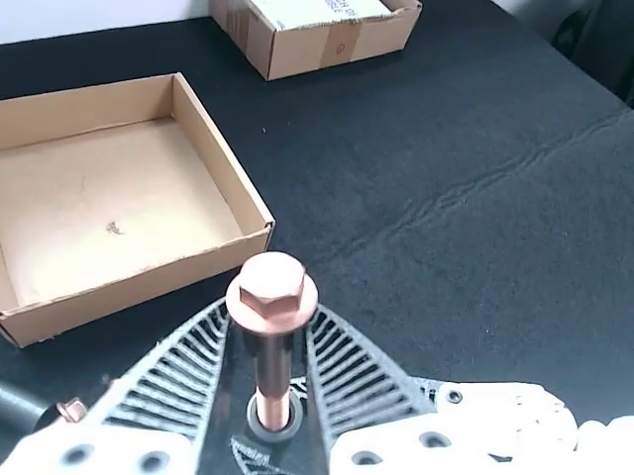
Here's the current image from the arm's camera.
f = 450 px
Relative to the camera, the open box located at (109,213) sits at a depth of 29.7 centimeters.
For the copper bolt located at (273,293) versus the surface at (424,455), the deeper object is the copper bolt located at (273,293).
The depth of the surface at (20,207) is 28.5 centimeters.
